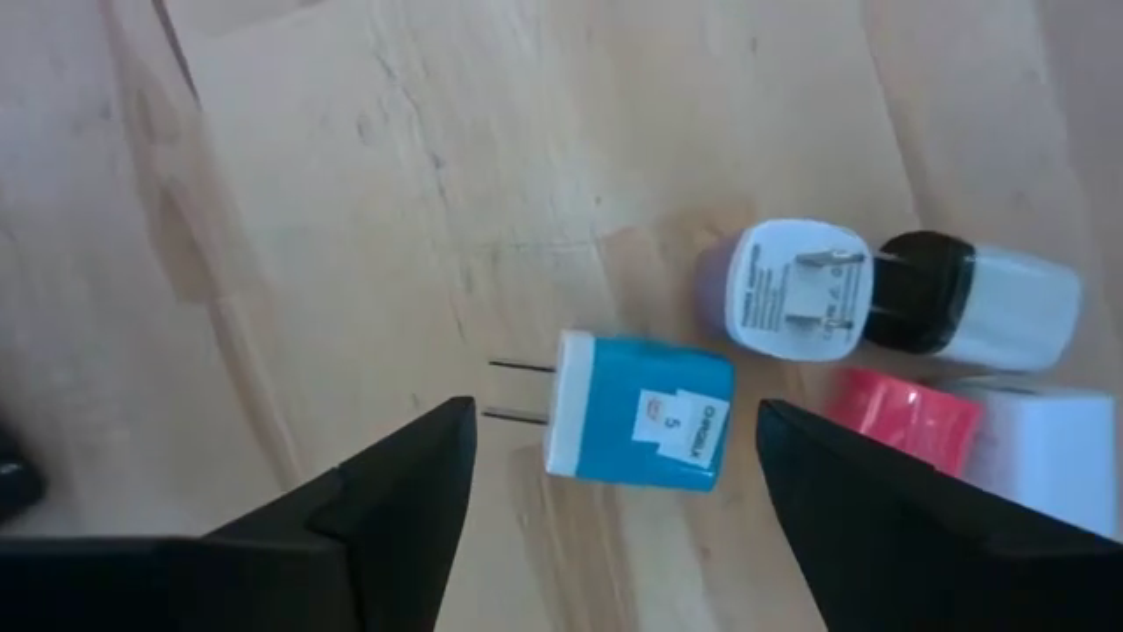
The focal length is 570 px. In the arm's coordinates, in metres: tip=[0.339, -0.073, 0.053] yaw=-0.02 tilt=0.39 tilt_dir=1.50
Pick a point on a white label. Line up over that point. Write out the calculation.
White label: pixel (692, 446)
Where the gripper would land: (608, 407)
Offset right in the picture ≈ 0.019 m
Offset up in the picture ≈ -0.010 m
Picture right, in the arm's axes = (cos(yaw), sin(yaw)) = (cos(-0.02), sin(-0.02)) = (1.000, -0.020)
Picture up, in the arm's axes = (-sin(yaw), cos(yaw)) = (0.020, 1.000)
Move = offset right × picture right + offset up × picture up = 0.019 × (1.000, -0.020) + (-0.010) × (0.020, 1.000) = (0.019, -0.010) m
New position = tip + move = (0.339, -0.073) + (0.019, -0.010) = (0.358, -0.083) m
Length of the move = √(0.019² + (-0.010)²) = 0.021 m
Lined up to begin with (within 0.02 m)? 0.021 ≥ 0.02, so no
